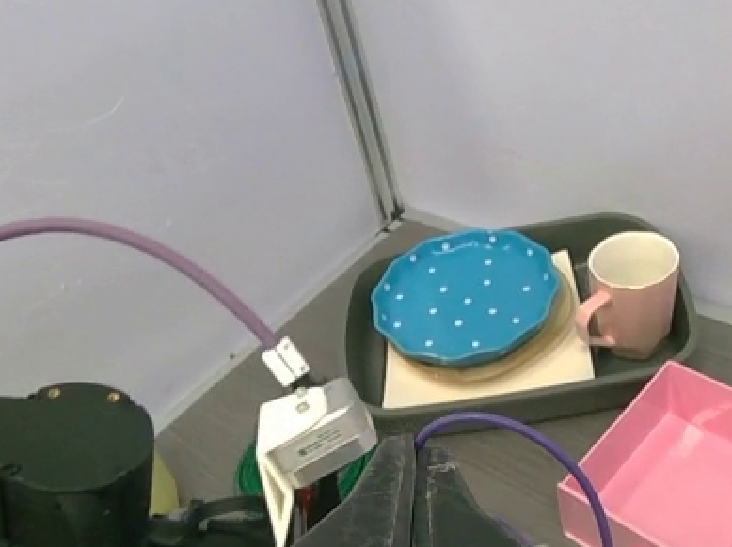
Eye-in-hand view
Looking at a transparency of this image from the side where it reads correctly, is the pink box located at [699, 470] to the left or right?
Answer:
right
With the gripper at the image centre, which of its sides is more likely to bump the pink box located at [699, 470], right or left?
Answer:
right
